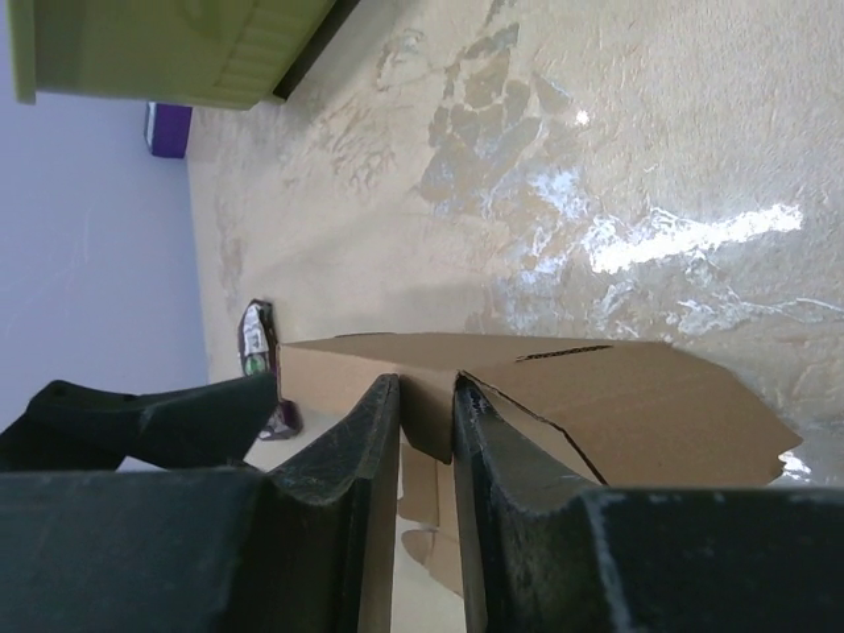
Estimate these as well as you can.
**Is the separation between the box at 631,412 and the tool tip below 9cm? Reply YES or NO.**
YES.

